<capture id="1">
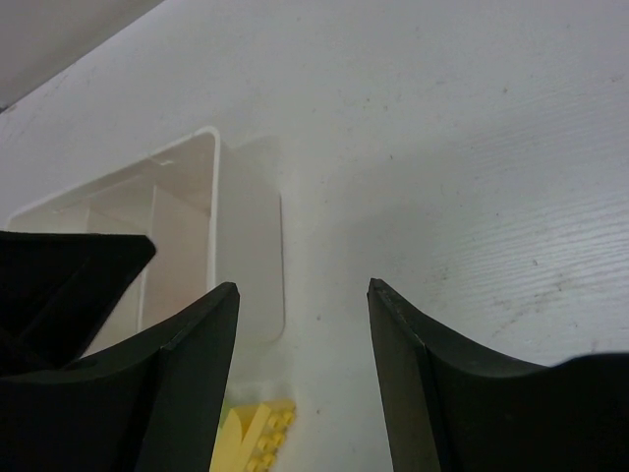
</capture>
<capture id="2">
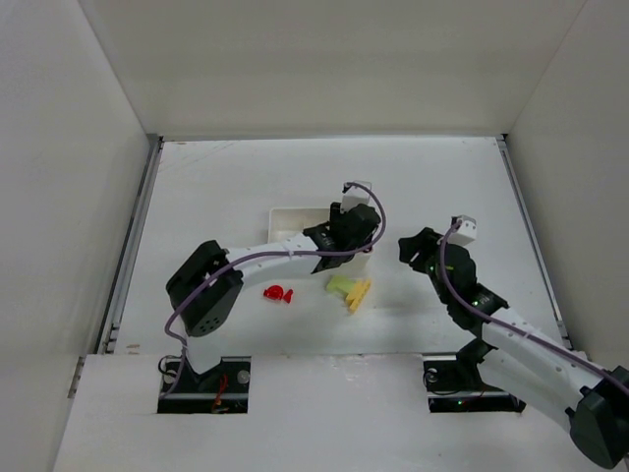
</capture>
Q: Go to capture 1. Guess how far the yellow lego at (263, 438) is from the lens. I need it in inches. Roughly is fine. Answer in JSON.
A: {"answer_in": 10}
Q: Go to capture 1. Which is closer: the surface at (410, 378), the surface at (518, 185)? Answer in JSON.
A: {"answer": "surface at (410, 378)"}
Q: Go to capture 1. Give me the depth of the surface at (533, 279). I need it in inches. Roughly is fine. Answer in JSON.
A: {"answer_in": 9}
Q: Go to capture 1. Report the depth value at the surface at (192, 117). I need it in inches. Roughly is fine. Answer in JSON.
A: {"answer_in": 17}
